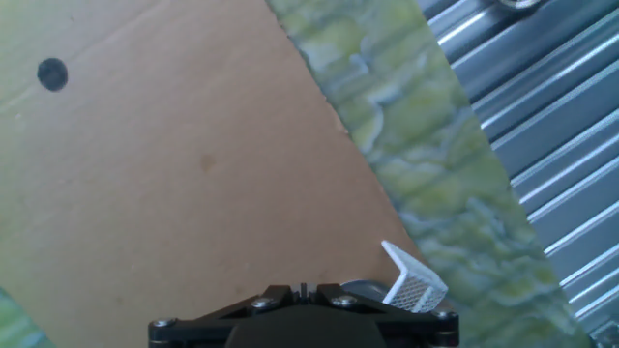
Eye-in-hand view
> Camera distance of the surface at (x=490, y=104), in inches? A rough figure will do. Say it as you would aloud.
fourteen inches
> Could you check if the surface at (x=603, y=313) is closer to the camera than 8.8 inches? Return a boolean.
false
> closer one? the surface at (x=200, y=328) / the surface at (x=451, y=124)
the surface at (x=200, y=328)
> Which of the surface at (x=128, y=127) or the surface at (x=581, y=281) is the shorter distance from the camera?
the surface at (x=128, y=127)
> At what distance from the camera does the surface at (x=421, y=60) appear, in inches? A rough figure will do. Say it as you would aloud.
fourteen inches
